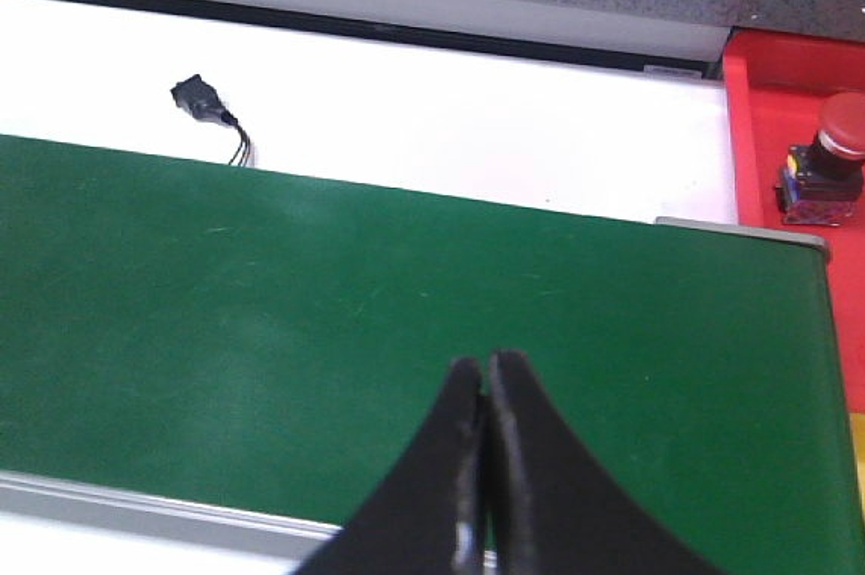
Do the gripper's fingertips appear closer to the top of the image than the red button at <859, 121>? No.
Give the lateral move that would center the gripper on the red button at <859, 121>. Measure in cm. 18.2 cm to the right.
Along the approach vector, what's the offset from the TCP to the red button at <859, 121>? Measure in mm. Looks like 253 mm.
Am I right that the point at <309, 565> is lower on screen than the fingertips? Yes.
